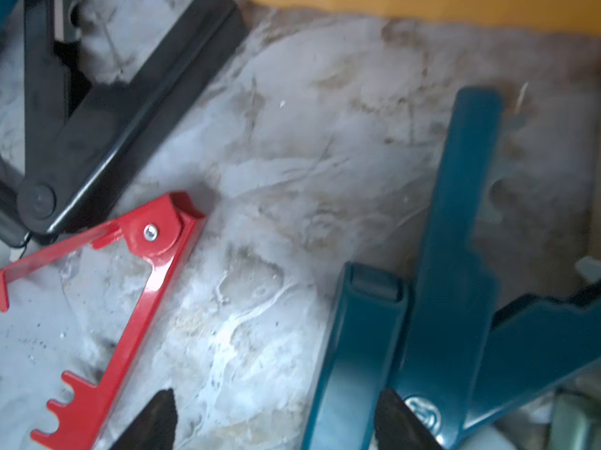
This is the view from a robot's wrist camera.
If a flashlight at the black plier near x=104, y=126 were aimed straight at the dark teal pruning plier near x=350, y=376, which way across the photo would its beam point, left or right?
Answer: right
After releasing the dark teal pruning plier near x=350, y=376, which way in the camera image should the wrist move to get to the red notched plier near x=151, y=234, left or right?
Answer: left
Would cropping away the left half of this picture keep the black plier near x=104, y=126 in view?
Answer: no
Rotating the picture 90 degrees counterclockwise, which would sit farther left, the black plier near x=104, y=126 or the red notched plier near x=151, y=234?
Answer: the black plier
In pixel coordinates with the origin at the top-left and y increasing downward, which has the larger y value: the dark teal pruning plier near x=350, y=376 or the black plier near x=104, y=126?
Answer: the dark teal pruning plier
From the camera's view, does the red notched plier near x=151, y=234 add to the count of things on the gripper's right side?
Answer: no
